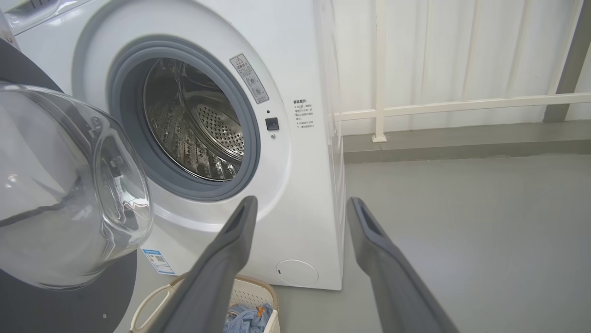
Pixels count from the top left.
The camera is separated from pixel <442, 146> by one hundred eight centimetres.
Between pixel <137, 83> and pixel <341, 292>, the nearer to the camera turns out to be pixel <137, 83>.
From the lens, pixel <251, 186> is about forty-eight centimetres away.
In this image, the depth of pixel <142, 296> is roughly sixty-six centimetres.
